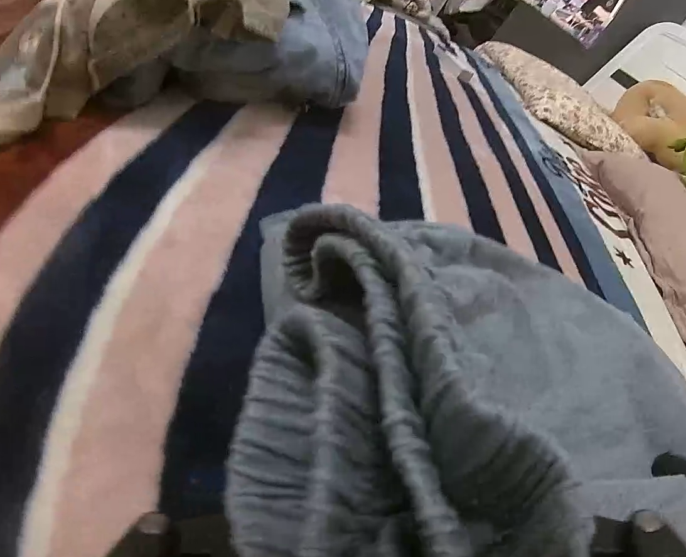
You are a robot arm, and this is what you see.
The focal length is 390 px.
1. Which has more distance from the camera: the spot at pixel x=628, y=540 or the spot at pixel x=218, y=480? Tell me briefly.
The spot at pixel x=218, y=480, I'd say.
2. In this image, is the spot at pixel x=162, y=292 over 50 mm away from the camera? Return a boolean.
True
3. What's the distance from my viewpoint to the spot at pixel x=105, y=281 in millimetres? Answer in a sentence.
I'd estimate 123 mm.
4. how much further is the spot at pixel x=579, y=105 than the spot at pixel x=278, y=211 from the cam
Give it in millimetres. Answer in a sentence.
The spot at pixel x=579, y=105 is farther by 510 mm.
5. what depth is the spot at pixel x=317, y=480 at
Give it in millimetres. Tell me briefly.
Estimated at 84 mm.
